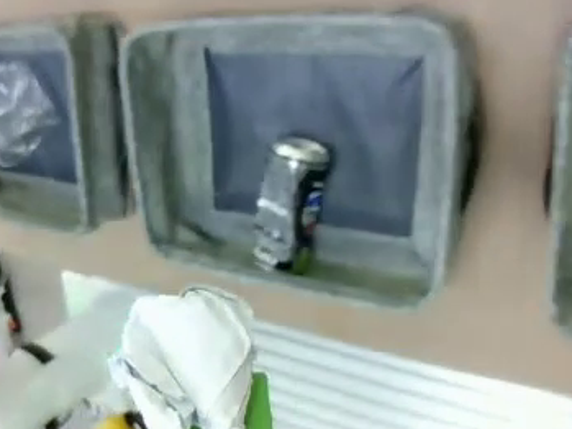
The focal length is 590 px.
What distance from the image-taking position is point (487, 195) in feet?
1.576

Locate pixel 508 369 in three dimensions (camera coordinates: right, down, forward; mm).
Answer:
(208, 137, 515)

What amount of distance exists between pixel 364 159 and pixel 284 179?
2.85 inches

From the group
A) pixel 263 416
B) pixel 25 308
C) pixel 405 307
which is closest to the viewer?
pixel 263 416

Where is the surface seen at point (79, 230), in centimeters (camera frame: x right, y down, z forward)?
(-21.3, 1.5, 59.7)

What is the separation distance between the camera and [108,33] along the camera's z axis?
574mm

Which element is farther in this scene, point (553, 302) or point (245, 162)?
point (245, 162)

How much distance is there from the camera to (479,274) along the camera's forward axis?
1.654 feet

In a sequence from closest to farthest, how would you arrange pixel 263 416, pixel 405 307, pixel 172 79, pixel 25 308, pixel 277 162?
pixel 263 416 < pixel 405 307 < pixel 277 162 < pixel 172 79 < pixel 25 308

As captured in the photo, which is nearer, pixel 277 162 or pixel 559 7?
pixel 559 7

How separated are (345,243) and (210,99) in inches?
7.29

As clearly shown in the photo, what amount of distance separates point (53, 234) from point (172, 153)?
0.264 m

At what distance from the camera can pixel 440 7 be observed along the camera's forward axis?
1.483ft

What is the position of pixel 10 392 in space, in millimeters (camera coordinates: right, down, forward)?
(-356, 231, 702)

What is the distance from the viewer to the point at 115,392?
88.2cm

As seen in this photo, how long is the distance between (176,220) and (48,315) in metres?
2.030

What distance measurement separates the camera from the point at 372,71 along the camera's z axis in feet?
1.599

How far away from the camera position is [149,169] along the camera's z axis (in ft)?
1.804

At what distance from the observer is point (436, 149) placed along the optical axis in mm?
480

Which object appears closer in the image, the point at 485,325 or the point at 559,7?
the point at 559,7

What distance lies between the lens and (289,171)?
498 millimetres

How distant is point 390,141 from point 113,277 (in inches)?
15.50

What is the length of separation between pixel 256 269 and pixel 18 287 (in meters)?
2.201
